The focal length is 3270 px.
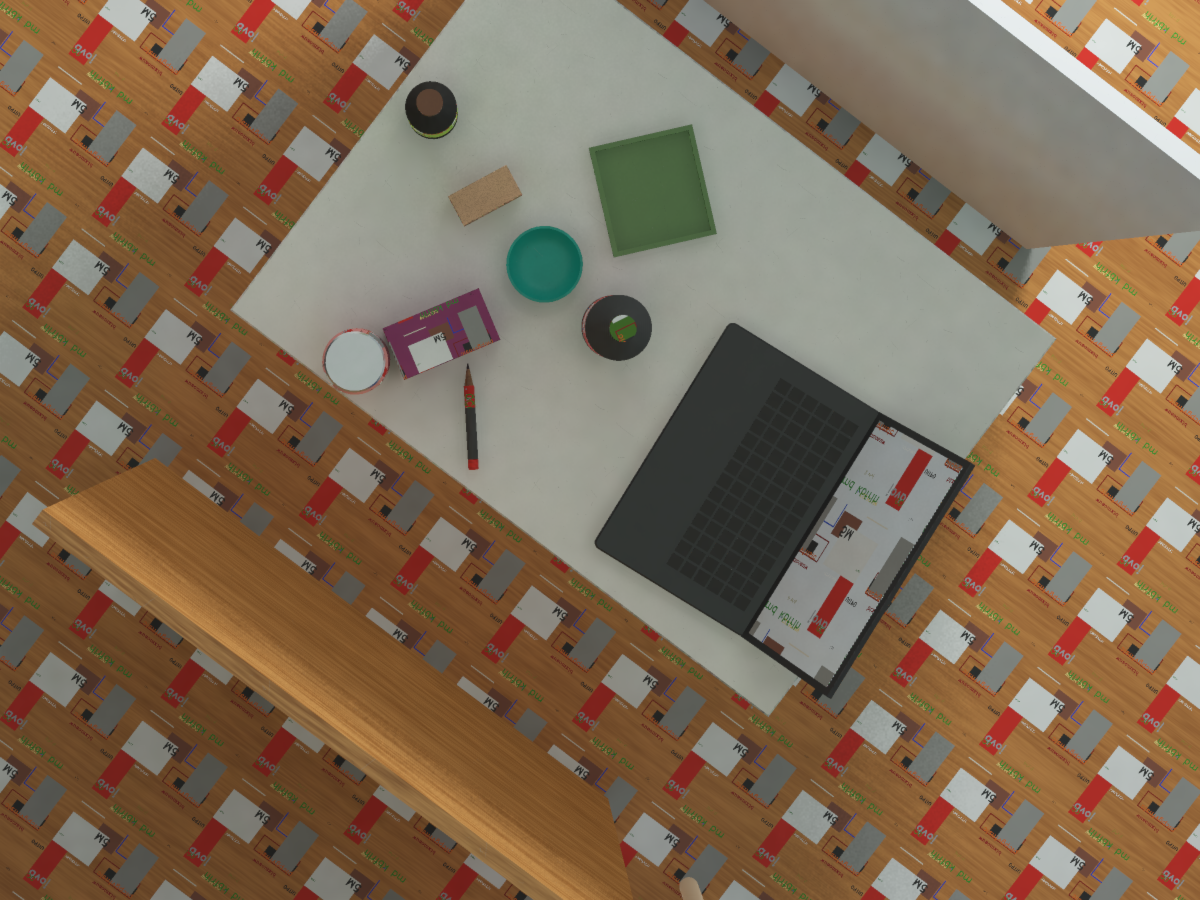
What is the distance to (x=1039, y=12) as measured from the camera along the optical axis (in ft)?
15.778

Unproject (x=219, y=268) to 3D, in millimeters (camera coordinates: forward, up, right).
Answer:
(4783, 266, -557)

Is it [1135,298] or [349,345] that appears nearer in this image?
[349,345]

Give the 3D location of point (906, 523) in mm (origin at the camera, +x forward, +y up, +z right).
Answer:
(3818, -86, 358)

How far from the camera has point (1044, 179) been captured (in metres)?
4.095

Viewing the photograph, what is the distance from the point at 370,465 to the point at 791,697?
0.711 meters

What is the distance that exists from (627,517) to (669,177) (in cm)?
41.2

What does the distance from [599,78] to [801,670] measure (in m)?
0.749

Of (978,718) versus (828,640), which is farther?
(978,718)

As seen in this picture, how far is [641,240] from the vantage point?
154.81 inches

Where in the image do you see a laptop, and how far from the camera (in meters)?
(783,507), 3.943 meters

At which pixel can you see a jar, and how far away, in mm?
[356,361], 3820 mm

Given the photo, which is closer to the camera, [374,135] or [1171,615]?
[374,135]

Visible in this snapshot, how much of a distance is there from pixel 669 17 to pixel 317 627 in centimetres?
110.3

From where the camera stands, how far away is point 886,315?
395.0cm

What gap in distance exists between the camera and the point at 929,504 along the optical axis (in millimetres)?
3803

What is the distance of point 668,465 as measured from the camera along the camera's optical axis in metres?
3.936

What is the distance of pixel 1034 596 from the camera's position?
15.901 feet

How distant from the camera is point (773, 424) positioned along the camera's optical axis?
3937 mm
